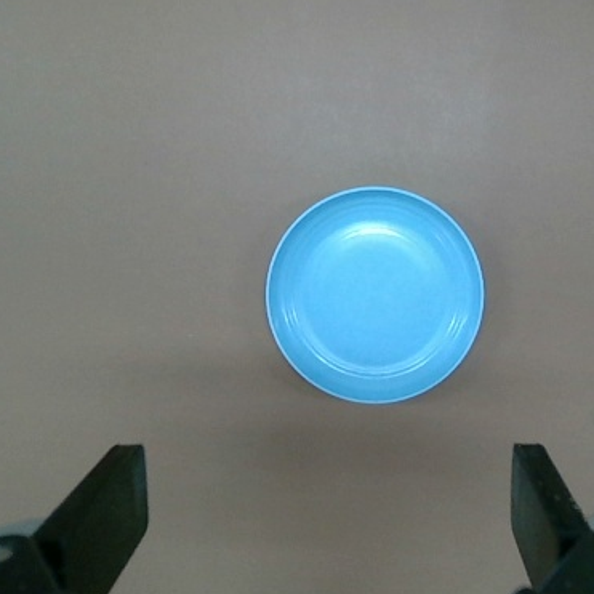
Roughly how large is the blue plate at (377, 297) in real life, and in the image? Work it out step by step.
Real span ~ 19.9 cm
Opposite edges: (266, 296), (484, 296)
Apparent span = 484 - 266 = 218 px
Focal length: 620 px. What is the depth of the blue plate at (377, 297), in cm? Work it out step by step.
Depth = focal length * real span / apparent span = 620 * 19.9 / 218 = 56.6 cm
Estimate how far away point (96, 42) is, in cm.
58.5
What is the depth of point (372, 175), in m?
0.59
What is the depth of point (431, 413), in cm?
59.1
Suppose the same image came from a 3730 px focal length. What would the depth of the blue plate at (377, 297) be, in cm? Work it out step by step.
Depth = focal length * real span / apparent span = 3730 * 19.9 / 218 = 340.5 cm
